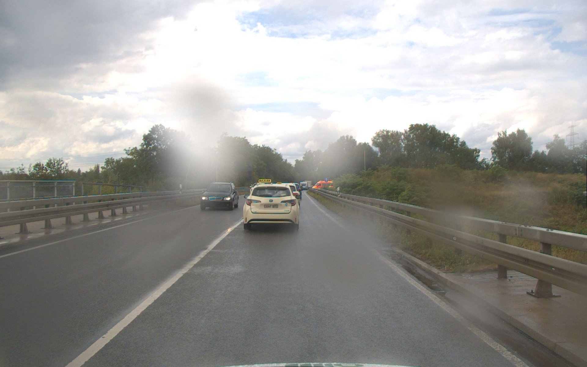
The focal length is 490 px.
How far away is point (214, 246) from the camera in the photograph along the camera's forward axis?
11.8 metres

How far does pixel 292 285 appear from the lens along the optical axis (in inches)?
293

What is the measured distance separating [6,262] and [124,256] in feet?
6.81

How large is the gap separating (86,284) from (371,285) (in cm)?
430

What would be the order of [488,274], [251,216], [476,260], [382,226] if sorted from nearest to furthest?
[488,274]
[476,260]
[251,216]
[382,226]

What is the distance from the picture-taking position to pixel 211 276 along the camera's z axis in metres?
8.03

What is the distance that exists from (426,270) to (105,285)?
215 inches

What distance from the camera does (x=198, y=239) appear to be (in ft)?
43.0

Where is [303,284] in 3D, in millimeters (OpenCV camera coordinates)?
(85, 1535, 7627)

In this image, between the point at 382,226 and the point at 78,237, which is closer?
the point at 78,237

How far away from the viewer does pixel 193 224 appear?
17596 millimetres

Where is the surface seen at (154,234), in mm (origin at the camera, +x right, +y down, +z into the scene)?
(-4137, 1466, 14163)

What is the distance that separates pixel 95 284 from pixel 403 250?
22.6 ft

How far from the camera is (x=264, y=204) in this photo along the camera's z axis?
14.7 metres

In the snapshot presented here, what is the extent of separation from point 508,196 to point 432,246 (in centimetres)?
7492

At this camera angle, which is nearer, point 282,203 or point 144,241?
point 144,241

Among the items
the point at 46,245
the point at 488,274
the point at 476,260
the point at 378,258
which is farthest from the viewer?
the point at 46,245

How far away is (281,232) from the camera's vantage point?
602 inches

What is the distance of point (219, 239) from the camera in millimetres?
13193

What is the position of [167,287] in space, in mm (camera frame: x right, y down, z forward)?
(-1893, 1473, 7123)

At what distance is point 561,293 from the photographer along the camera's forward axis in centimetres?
632

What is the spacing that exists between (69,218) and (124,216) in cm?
424

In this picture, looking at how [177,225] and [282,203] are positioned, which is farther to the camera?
[177,225]
